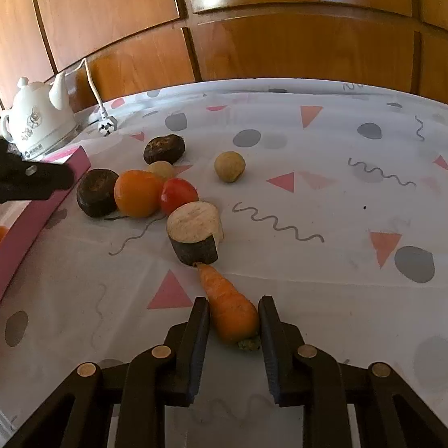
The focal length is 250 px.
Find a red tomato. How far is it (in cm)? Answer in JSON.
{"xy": [178, 192], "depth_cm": 16.6}
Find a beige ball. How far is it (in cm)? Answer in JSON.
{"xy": [228, 164], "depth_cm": 19.4}
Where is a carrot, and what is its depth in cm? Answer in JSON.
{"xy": [235, 318], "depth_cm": 10.6}
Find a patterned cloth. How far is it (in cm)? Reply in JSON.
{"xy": [398, 227], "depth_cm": 14.4}
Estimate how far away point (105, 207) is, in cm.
18.8
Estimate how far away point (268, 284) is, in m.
0.133
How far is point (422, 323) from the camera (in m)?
0.097
